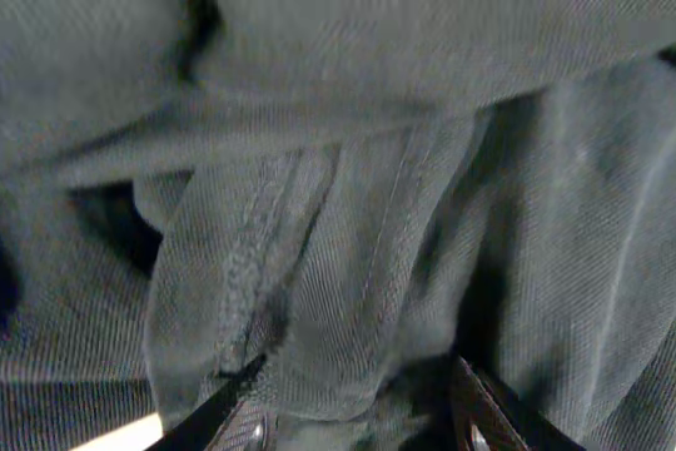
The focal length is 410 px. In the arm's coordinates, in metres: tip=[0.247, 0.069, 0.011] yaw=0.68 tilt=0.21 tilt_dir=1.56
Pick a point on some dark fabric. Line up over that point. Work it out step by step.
Dark fabric: at (391, 188)
Going straight down, the gripper lands at: (373, 373)
Offset right in the picture ≈ 0.003 m
Offset up in the picture ≈ 0.044 m
Picture right, in the arm's axes = (cos(yaw), sin(yaw)) = (cos(0.68), sin(0.68)) = (0.778, 0.629)
Picture up, in the arm's axes = (-sin(yaw), cos(yaw)) = (-0.629, 0.778)
Move = offset right × picture right + offset up × picture up = 0.003 × (0.778, 0.629) + 0.044 × (-0.629, 0.778) = (-0.025, 0.036) m
New position = tip + move = (0.247, 0.069) + (-0.025, 0.036) = (0.222, 0.105) m
Length of the move = √((-0.025)² + 0.036²) = 0.044 m
Already lined up (within 0.02 m)? 0.044 ≥ 0.02, so no
